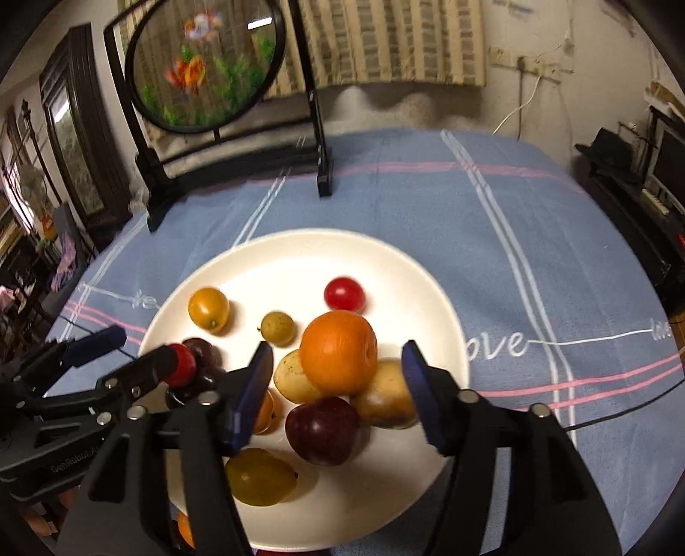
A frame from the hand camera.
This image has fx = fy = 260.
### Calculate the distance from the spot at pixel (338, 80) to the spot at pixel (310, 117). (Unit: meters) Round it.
About 0.63 meters

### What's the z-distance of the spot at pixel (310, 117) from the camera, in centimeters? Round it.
About 34 centimeters

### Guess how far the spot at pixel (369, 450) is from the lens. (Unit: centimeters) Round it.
About 14 centimeters

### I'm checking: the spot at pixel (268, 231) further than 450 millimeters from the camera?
Nope

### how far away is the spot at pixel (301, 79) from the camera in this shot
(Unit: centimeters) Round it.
About 68 centimeters

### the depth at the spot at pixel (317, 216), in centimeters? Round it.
About 33 centimeters

